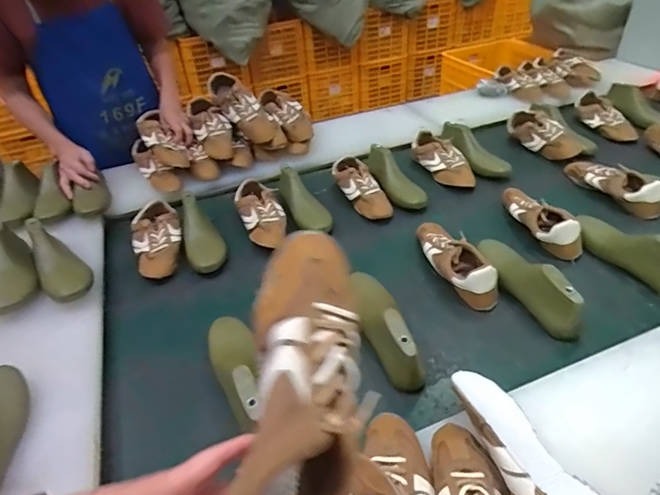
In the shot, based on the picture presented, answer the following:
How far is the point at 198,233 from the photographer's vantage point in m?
1.011

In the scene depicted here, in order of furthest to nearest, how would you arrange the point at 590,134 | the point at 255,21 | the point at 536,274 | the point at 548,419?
the point at 255,21
the point at 590,134
the point at 536,274
the point at 548,419

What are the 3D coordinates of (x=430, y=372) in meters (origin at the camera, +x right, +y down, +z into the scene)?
(0.167, 0.207, 0.739)

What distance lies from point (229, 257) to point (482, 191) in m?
0.684

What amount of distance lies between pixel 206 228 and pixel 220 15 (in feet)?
5.816

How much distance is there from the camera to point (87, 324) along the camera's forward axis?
0.861 meters

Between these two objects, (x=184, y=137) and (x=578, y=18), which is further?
(x=578, y=18)

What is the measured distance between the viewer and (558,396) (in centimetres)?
64.8

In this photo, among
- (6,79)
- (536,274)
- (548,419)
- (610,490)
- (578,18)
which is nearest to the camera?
(610,490)

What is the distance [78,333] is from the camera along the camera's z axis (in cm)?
85.3

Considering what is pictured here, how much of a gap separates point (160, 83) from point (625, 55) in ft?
5.916

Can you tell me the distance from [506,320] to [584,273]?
21.7 cm

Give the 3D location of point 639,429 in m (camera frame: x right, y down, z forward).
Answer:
(0.415, 0.243, 0.595)

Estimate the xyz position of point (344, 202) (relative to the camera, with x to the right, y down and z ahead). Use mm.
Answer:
(39, -119, 1178)

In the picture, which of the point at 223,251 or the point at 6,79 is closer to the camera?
the point at 223,251

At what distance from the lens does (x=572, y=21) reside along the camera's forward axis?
1933mm

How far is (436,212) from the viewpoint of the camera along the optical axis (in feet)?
3.623

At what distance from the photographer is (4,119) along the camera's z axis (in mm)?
2089

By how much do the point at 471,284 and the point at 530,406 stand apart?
0.246 metres

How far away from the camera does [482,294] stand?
0.848m

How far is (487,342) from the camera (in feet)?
2.593

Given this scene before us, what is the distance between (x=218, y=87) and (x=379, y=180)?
1.795ft

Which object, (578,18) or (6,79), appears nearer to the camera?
(6,79)
